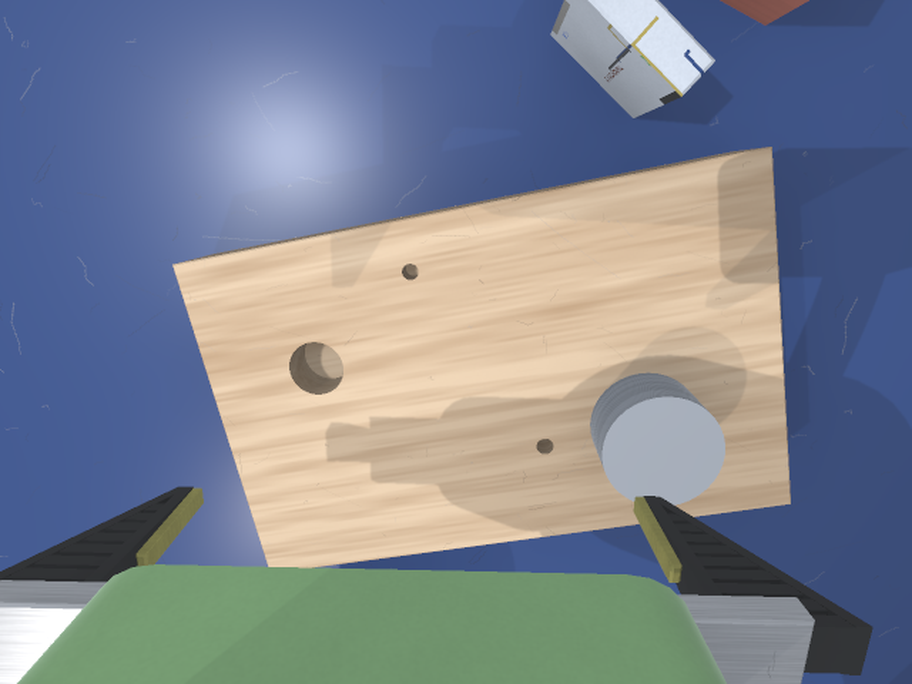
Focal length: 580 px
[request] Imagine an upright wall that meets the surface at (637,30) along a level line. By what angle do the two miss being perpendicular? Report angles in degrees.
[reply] 1 deg
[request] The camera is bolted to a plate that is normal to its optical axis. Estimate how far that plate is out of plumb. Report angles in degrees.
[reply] 74 deg
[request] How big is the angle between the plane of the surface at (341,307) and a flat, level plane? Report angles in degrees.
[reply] 0 deg
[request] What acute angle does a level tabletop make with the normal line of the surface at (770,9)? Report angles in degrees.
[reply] 0 deg
